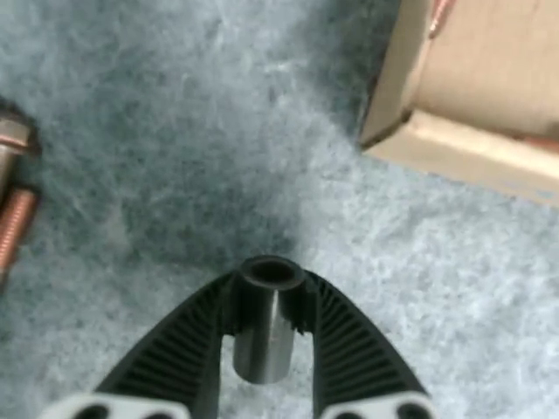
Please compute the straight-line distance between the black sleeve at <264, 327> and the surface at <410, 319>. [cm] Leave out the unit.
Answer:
5.2
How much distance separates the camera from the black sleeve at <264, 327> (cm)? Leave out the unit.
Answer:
10.3
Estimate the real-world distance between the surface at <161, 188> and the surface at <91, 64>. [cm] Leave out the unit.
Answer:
4.5
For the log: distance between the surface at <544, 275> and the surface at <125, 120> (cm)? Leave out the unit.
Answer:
14.2
